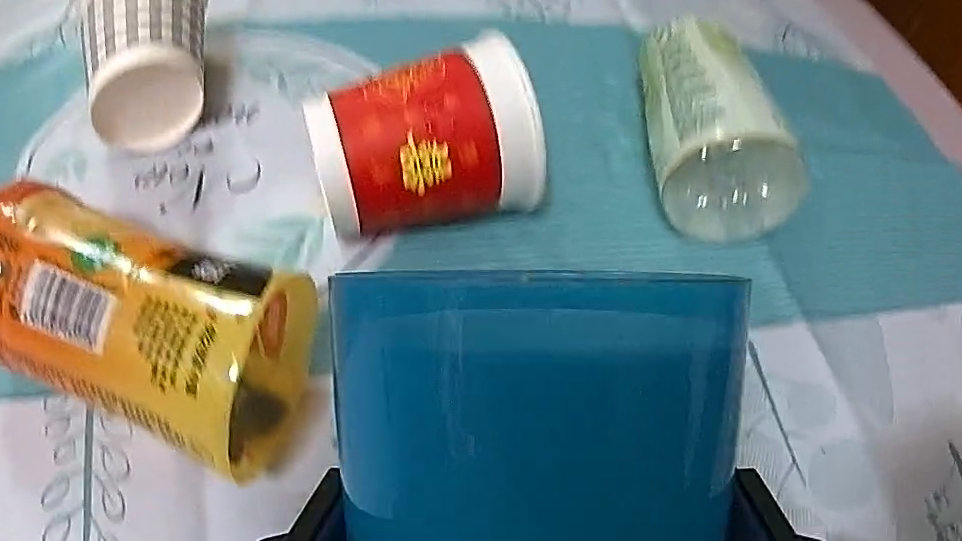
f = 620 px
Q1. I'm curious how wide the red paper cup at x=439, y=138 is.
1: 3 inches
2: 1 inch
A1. 1: 3 inches

